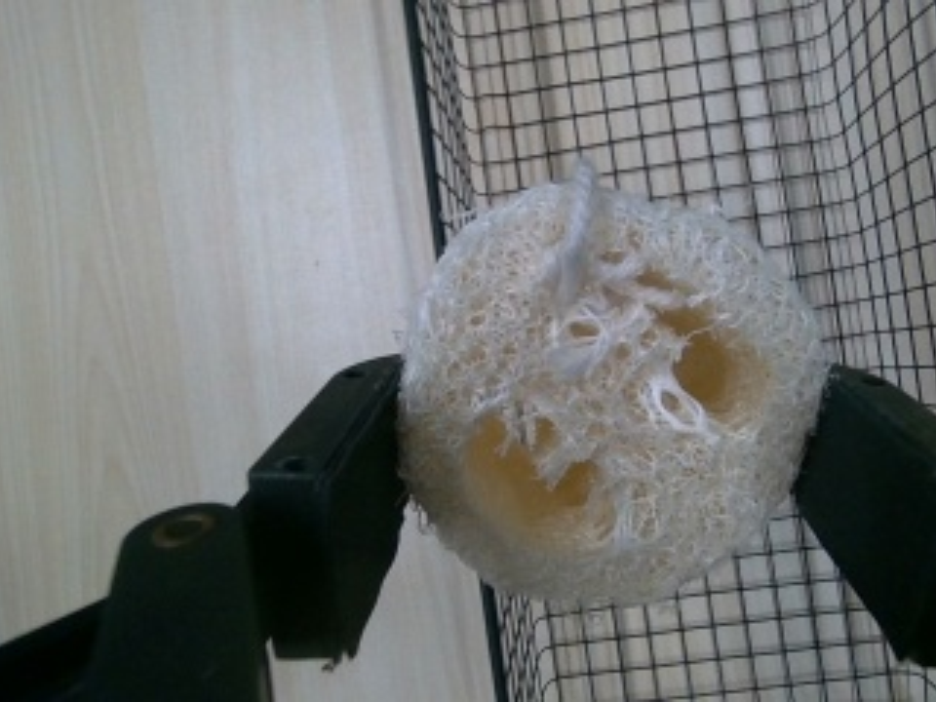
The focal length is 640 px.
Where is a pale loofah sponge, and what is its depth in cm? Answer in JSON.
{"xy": [615, 358], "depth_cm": 7.1}
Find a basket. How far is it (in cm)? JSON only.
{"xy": [767, 109], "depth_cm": 25.0}
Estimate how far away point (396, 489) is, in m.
0.085
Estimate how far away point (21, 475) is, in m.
0.272
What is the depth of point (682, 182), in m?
0.252
